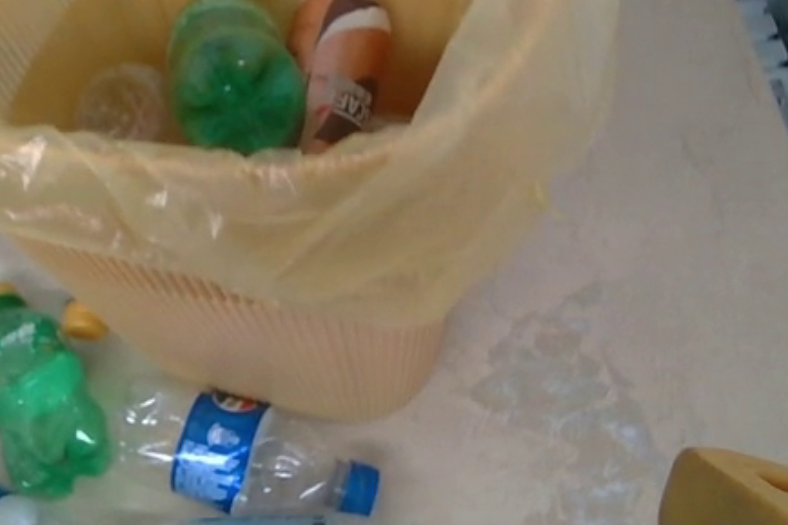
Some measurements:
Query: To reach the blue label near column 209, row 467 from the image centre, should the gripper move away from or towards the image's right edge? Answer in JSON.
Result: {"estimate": "away from"}
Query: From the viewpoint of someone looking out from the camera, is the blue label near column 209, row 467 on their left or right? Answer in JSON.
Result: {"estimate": "left"}
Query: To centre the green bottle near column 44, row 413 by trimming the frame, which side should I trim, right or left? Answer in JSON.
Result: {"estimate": "right"}
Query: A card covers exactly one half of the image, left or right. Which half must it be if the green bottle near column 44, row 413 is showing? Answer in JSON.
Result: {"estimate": "right"}
